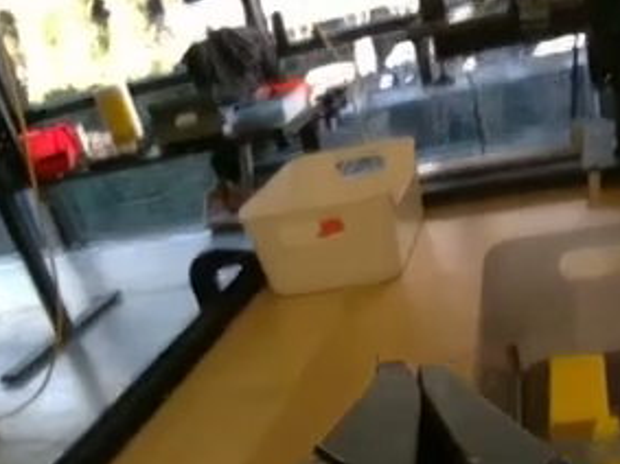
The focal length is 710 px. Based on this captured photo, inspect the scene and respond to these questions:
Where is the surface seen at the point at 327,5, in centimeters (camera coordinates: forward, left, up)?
(374.7, -9.8, 116.9)

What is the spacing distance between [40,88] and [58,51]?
0.837 feet

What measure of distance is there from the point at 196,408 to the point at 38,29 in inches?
159.23

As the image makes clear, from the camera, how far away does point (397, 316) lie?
0.56 meters

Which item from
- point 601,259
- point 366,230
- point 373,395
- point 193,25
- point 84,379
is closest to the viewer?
point 373,395

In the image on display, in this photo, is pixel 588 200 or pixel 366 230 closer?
pixel 366 230

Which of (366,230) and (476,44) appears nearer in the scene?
(366,230)

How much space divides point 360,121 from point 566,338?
272.8 centimetres

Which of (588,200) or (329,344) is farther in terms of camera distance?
(588,200)

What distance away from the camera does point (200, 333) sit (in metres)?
0.61

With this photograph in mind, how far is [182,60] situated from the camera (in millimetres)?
3412

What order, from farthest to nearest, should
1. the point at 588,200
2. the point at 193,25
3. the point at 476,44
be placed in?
the point at 193,25, the point at 476,44, the point at 588,200

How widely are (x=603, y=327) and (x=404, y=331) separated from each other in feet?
0.50

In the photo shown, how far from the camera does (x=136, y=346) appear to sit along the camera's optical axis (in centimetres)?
308.1

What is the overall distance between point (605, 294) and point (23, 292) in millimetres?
4264

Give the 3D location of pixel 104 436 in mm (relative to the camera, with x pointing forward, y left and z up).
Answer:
(481, 139, -139)

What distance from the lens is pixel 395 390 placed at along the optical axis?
92mm

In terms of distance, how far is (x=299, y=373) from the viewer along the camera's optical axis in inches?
20.44

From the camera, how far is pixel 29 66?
4171mm

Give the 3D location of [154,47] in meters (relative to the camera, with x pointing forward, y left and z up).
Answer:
(3.961, 0.835, 0.997)

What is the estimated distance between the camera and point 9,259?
5040 millimetres

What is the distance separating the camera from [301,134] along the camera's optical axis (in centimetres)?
248.2

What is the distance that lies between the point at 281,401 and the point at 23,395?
2.77 m
